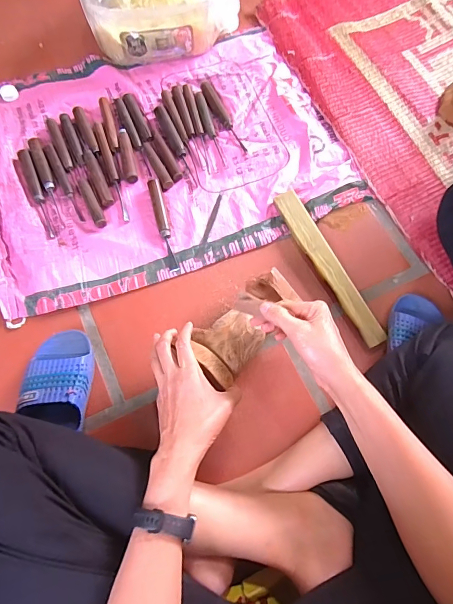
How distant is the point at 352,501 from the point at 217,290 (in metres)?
0.34

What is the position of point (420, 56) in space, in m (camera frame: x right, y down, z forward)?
(0.401, -0.507, 0.804)

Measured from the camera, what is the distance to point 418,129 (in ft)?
2.37

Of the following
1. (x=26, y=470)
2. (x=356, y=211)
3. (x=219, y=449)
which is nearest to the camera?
(x=26, y=470)

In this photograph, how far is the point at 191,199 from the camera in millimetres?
670

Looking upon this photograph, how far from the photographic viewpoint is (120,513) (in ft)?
1.28

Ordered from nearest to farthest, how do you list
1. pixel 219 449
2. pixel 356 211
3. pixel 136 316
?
pixel 219 449 < pixel 136 316 < pixel 356 211

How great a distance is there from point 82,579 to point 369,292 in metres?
0.52

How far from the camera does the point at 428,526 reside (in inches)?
14.18

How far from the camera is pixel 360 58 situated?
782 millimetres

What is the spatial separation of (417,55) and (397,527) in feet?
2.87

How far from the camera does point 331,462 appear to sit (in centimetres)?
45.3

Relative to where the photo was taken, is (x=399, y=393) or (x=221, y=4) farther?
(x=221, y=4)

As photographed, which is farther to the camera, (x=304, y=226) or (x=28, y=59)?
(x=28, y=59)

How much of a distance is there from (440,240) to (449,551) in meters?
0.45

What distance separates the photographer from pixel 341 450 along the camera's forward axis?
452 mm

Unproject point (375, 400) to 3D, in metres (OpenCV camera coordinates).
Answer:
(0.155, 0.102, 0.404)

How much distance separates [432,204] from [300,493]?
520 mm

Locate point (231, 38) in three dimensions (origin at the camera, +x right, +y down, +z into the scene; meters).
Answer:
(0.011, -0.550, 0.813)

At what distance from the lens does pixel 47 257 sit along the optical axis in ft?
2.03

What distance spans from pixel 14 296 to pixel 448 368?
1.970 ft

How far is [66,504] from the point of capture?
38.2 cm
